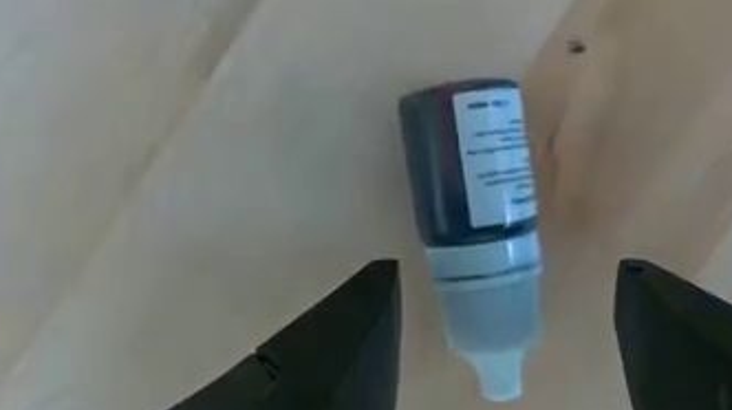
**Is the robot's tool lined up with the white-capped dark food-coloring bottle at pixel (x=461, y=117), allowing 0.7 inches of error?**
no

